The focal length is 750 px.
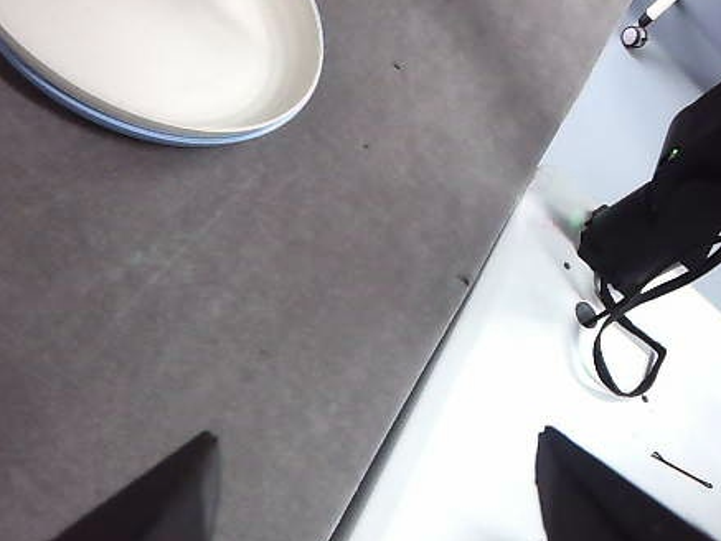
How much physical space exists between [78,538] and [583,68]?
62.9cm

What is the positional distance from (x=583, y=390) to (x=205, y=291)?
0.843 ft

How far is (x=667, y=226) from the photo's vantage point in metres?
0.458

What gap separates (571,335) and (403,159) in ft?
0.537

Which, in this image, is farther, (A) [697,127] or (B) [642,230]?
(B) [642,230]

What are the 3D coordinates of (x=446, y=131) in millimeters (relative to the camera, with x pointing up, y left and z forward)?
(97, -60, 520)

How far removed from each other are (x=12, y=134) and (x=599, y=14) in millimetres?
535

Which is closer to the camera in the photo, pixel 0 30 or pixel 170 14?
pixel 0 30

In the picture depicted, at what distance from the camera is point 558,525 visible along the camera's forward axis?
0.349ft

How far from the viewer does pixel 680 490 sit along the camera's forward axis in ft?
1.625

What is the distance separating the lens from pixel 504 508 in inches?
16.47

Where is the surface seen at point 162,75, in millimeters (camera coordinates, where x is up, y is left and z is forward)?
(107, 108, 414)

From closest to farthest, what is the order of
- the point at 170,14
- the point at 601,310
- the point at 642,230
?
the point at 170,14 < the point at 642,230 < the point at 601,310

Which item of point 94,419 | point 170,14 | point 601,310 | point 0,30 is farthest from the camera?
point 601,310

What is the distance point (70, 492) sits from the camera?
31.2cm

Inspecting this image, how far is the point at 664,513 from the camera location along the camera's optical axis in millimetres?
91

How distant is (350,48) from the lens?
1.657ft

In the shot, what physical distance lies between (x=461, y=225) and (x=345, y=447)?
178 millimetres

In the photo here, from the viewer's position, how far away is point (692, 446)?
51.8cm

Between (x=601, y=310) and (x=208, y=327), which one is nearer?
(x=208, y=327)

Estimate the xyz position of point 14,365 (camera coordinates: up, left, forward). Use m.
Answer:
(-0.040, 0.145, 0.320)

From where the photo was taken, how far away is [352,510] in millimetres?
373

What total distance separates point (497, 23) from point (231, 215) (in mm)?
314
